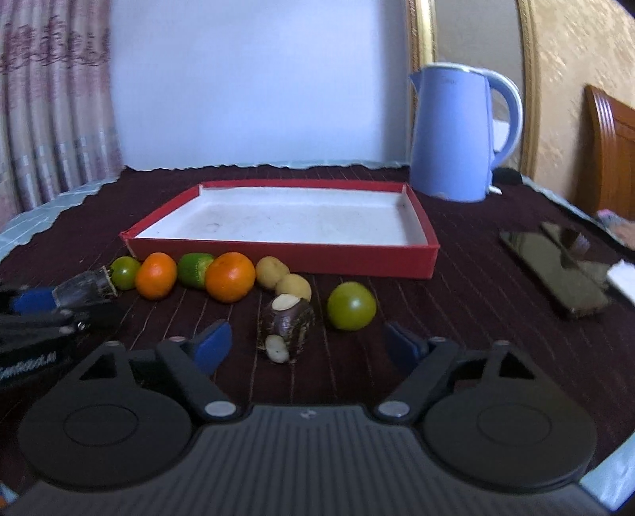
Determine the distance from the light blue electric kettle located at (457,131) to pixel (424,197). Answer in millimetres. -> 126 millimetres
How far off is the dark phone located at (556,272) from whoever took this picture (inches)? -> 8.8 inches
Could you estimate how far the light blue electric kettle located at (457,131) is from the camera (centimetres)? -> 40.3 centimetres
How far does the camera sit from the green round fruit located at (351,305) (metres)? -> 0.190 metres
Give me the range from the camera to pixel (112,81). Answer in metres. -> 0.939 metres
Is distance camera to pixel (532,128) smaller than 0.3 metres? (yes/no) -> No
